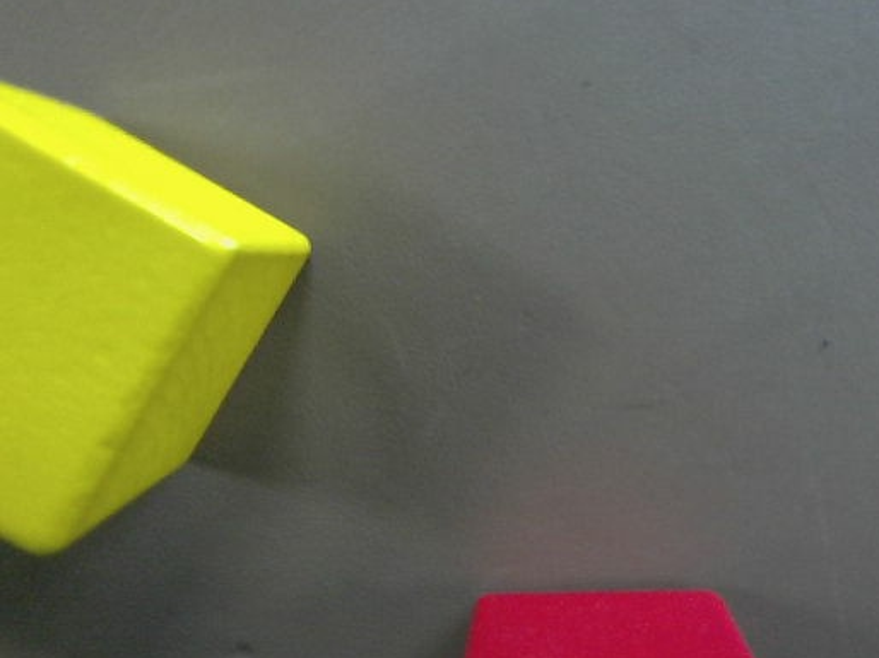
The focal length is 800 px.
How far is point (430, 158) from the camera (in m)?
0.15
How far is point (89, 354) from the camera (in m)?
0.10
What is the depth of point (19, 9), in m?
0.15
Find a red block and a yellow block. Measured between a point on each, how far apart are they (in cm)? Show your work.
Red block: pixel (613, 641), depth ≈ 13.5 cm
Yellow block: pixel (146, 279), depth ≈ 10.5 cm
Offset in the image plane ≈ 8.9 cm
Depth offset = 13.5 - 10.5 = 3.0 cm
Distance = sqrt(offset in the image plane^2 + depth offset^2) = sqrt(8.9^2 + 3.0^2) = 9.4 cm
